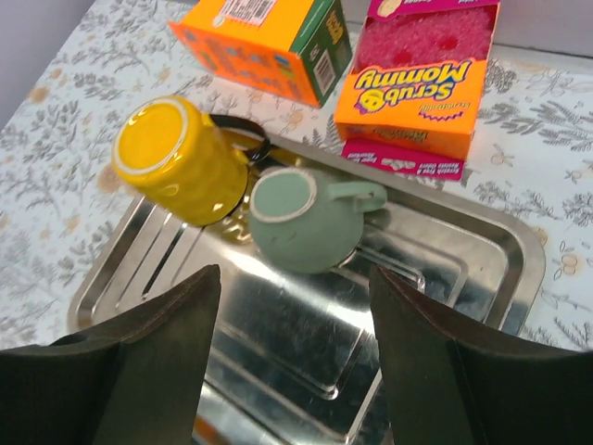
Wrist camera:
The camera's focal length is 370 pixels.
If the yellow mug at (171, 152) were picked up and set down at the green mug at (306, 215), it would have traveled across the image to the right.
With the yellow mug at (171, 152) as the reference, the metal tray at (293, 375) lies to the right in the picture.
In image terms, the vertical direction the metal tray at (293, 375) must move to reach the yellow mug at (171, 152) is up.
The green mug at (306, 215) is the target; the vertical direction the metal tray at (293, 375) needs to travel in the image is up.
